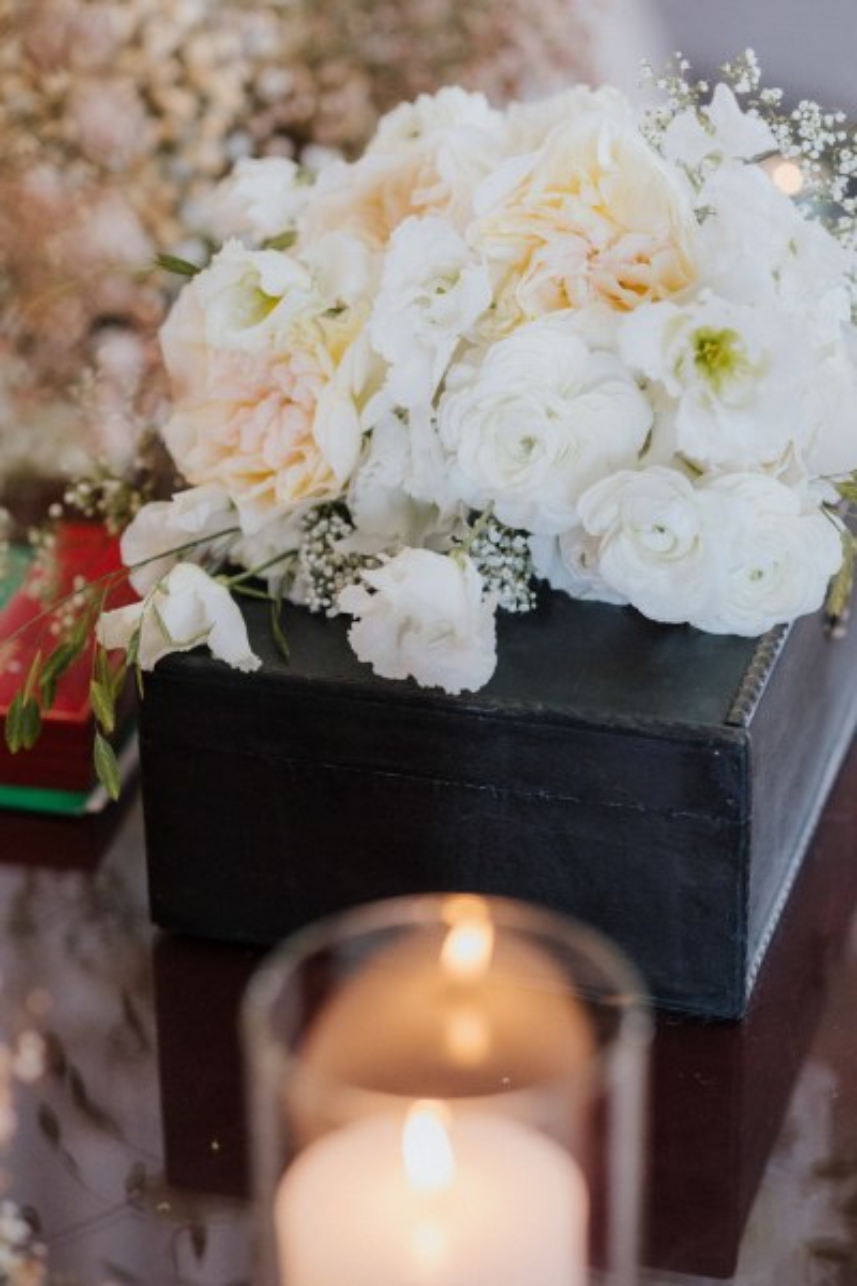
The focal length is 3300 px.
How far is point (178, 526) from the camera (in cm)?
110.6
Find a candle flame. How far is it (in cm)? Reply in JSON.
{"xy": [427, 1147], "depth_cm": 78.6}
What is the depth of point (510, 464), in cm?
104.8
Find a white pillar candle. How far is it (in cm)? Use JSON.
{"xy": [433, 1205], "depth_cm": 79.6}
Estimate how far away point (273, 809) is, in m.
1.087
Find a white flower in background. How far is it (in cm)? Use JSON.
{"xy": [585, 221], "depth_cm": 106.1}
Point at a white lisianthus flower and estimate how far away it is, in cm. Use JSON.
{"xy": [540, 425], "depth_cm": 104.2}
